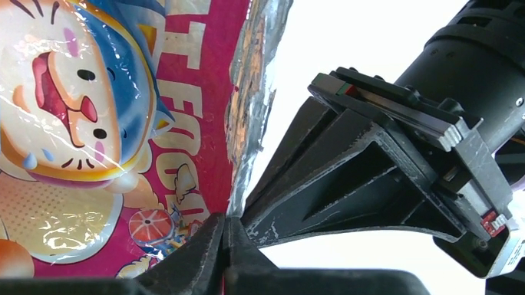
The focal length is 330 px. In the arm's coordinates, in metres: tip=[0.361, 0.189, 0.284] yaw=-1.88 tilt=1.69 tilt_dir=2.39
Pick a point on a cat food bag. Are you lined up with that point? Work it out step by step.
Cat food bag: at (87, 137)
Spot straight below the gripper: (60, 217)
Offset right in the image ≈ 0.009 m
Offset up in the image ≈ -0.032 m, after correcting for the viewing angle (in raw pixels, the point is above the landing spot)
Image right, in the arm's axes = (cos(yaw), sin(yaw)) = (cos(-1.88), sin(-1.88)) = (-0.304, -0.953)
Image up, in the arm's axes = (-sin(yaw), cos(yaw)) = (0.953, -0.304)
Move = offset right × image right + offset up × image up = 0.009 × (-0.304, -0.953) + (-0.032) × (0.953, -0.304) = (-0.033, 0.001) m
Target = tip + move = (0.361, 0.189) + (-0.033, 0.001) = (0.328, 0.190) m
Length of the move = √((-0.033)² + 0.001²) = 0.033 m
Lined up (within 0.02 m)? 0.033 ≥ 0.02, so no
